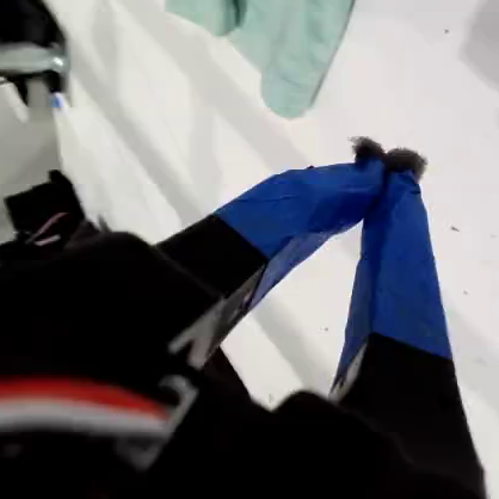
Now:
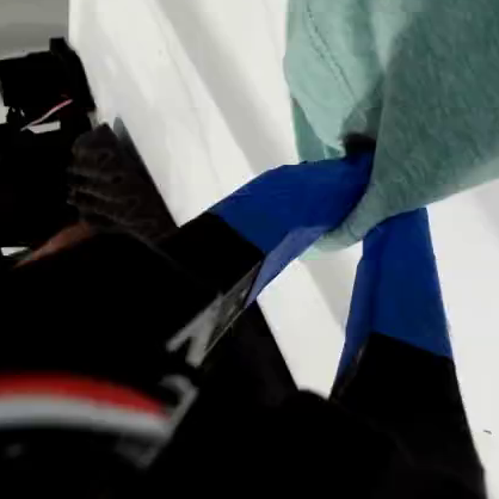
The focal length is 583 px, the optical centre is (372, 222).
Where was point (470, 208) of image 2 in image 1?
[260, 168]
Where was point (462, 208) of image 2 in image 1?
[257, 171]
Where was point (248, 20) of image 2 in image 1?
[117, 101]
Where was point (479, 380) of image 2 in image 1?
[316, 305]
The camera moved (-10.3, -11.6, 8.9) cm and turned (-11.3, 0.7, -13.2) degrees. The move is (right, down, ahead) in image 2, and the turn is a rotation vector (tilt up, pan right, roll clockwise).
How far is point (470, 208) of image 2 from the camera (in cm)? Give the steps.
In image 1: (260, 168)
Lens distortion: small
Without the rotation = (260, 168) rotated by (11.3, -0.7, 13.2) degrees = (277, 22)
Parallax in x = 277 - 470 = -193 px
Pixels from centre = 277 - 372 = -95 px
Depth = (focal length · move right - pixels from centre · move ahead) / parallax = (583 · (-10.3) - (-95) · 8.9) / (-193) = (-6004.9 - (-845.5)) / (-193) = -5159.4 / (-193) = 26.7 cm
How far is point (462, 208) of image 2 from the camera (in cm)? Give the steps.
In image 1: (257, 171)
Lens distortion: small
Without the rotation = (257, 171) rotated by (11.3, -0.7, 13.2) degrees = (274, 25)
Parallax in x = 274 - 462 = -188 px
Pixels from centre = 274 - 372 = -98 px
Depth = (focal length · move right - pixels from centre · move ahead) / parallax = (583 · (-10.3) - (-98) · 8.9) / (-188) = (-6004.9 - (-872.2)) / (-188) = -5132.7 / (-188) = 27.3 cm
